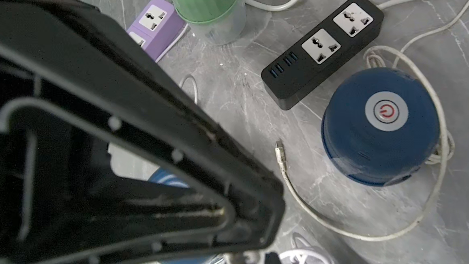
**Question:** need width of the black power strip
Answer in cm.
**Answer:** 5.5 centimeters.

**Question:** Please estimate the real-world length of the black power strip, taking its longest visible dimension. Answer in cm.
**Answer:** 16.1 centimeters.

